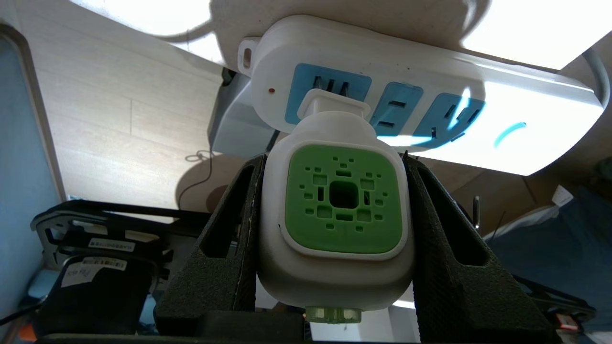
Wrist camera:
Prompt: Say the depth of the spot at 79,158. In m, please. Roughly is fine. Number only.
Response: 1.41

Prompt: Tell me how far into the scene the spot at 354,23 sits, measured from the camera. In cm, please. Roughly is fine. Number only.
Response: 16

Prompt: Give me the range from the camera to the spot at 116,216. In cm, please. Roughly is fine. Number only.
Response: 33

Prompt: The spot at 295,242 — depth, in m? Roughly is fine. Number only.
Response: 0.08

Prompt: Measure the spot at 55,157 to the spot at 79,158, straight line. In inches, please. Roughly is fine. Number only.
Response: 4

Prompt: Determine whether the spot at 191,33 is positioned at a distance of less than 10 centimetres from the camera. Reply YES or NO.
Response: NO

